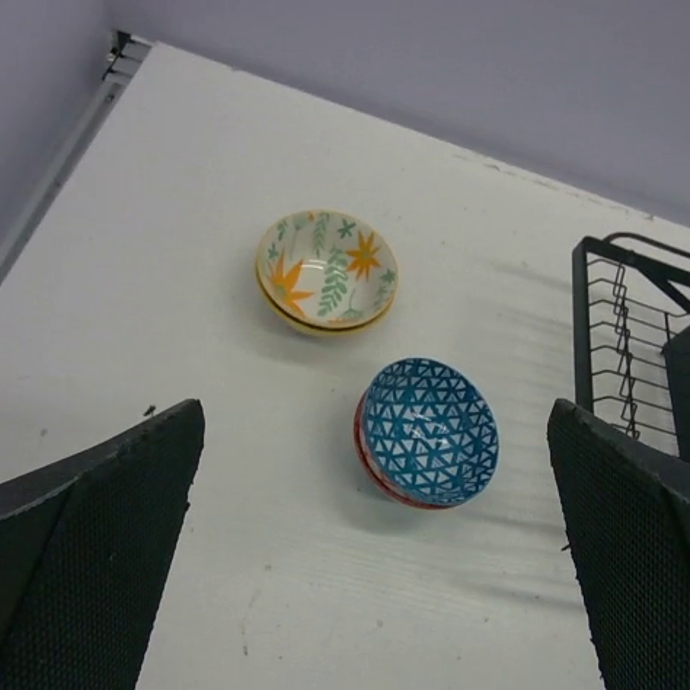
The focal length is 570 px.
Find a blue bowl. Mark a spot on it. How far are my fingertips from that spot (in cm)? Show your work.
Where the fingertips would meet: pixel (369, 439), depth ~ 14.8 cm
Blue bowl: pixel (428, 431), depth ~ 48.0 cm
Ahead = object depth - fingertip depth = 48.0 - 14.8 = 33.2 cm
Right of the fingertips ~ 3.1 cm
Down from the fingertips ~ 4.8 cm
Distance = sqrt(ahead**2 + right**2 + down**2) = sqrt(33.2**2 + 3.1**2 + 4.8**2) = 33.7 cm
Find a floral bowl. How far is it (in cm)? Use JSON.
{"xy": [328, 271], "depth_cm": 53.1}
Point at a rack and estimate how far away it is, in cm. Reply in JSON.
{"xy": [683, 355], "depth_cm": 57.9}
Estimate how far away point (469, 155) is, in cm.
71.1
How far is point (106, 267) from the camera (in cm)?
49.3
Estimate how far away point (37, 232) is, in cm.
48.9
